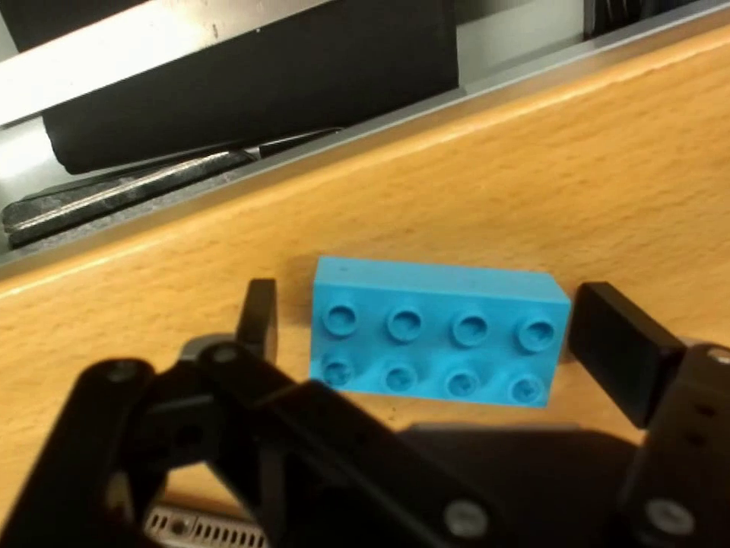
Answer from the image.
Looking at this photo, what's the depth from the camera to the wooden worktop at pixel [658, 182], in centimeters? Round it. 16 cm
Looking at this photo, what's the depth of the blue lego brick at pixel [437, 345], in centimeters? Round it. 15 cm
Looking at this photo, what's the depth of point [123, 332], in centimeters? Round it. 19 cm
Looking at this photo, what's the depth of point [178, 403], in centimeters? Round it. 11 cm
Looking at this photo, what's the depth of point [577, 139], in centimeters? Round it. 16 cm
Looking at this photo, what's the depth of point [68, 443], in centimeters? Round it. 9 cm
